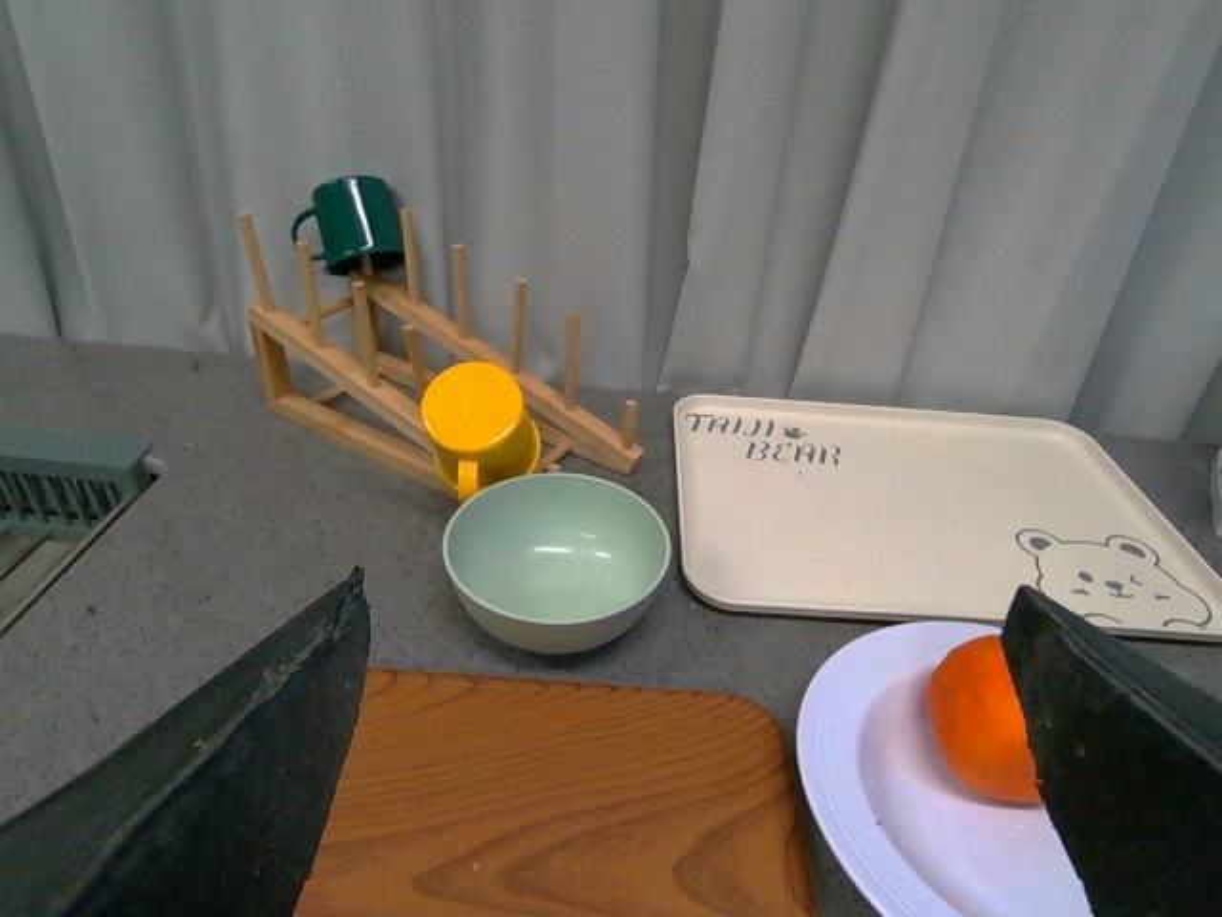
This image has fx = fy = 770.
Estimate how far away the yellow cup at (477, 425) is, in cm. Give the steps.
Physical size ≈ 8.3 cm
Opposite edges: (454, 365), (499, 481)
Apparent size = √((499 - 454)² + (481 - 365)²) = 124 px
Distance from the camera = focal length · physical size / apparent size = 770 · 8.3 / 124 = 51.5 cm
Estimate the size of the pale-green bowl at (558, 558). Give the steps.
Physical size ≈ 13.2 cm
Opposite edges: (445, 562), (669, 562)
Apparent size = 669 - 445 = 224 px
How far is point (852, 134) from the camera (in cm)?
61.5
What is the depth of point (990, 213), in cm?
63.4
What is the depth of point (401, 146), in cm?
64.5
